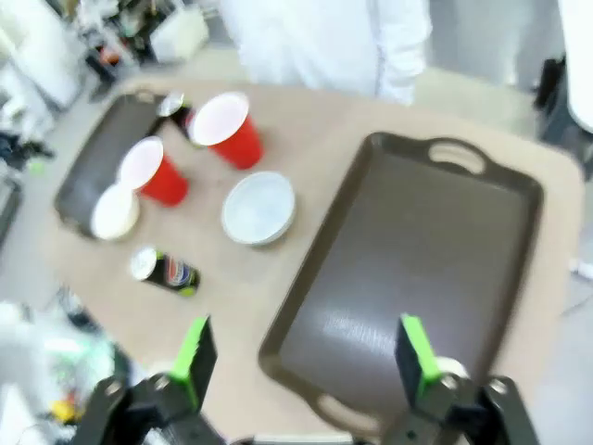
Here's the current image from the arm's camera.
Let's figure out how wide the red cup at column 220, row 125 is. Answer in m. 0.094 m
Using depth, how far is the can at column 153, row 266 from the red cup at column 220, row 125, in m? 0.238 m
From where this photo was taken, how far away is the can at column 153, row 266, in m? 0.430 m
